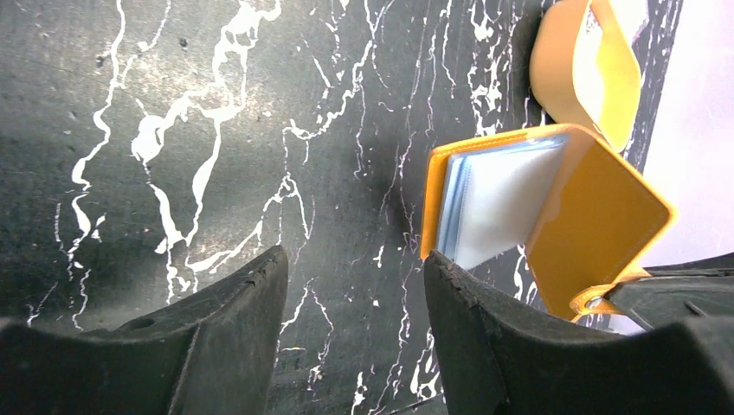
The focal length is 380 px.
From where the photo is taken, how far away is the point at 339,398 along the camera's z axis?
263 mm

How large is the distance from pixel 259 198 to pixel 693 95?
772 mm

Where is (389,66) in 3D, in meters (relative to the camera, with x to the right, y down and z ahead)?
(0.019, -0.094, 0.241)

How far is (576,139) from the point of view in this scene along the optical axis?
0.204m

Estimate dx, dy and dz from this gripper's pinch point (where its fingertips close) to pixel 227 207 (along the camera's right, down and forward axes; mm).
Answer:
(-65, -20, 40)

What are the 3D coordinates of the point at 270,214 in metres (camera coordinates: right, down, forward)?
(-0.049, 0.002, 0.205)

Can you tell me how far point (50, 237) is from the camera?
5.74 inches

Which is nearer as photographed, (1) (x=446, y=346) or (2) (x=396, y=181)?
(1) (x=446, y=346)

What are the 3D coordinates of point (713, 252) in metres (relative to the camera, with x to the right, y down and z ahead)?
(0.560, 0.065, 0.586)

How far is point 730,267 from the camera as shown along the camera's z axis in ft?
0.635

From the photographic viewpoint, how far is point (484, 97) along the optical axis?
311 millimetres

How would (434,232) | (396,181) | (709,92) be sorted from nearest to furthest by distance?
(434,232), (396,181), (709,92)

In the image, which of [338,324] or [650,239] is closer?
[650,239]

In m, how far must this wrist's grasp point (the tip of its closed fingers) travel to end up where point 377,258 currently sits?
0.116

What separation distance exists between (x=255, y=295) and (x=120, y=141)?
0.103 metres

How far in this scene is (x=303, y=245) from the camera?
22.2cm

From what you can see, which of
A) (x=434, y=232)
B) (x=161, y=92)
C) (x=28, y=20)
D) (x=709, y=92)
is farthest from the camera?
(x=709, y=92)

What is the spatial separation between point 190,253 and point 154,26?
10.2cm

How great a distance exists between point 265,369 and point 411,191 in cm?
18.3

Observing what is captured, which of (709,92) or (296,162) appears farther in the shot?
(709,92)

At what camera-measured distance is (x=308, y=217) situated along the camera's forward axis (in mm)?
221

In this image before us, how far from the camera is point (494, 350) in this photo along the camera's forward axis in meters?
0.071

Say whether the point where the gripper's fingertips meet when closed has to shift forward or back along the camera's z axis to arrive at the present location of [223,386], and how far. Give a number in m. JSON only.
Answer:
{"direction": "back", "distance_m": 0.069}

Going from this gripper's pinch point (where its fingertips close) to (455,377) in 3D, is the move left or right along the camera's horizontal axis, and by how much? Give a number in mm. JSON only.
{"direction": "right", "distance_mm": 28}

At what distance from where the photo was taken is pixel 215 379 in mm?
75

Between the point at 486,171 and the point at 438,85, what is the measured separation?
9.4 cm

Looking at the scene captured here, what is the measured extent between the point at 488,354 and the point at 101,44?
0.572 ft
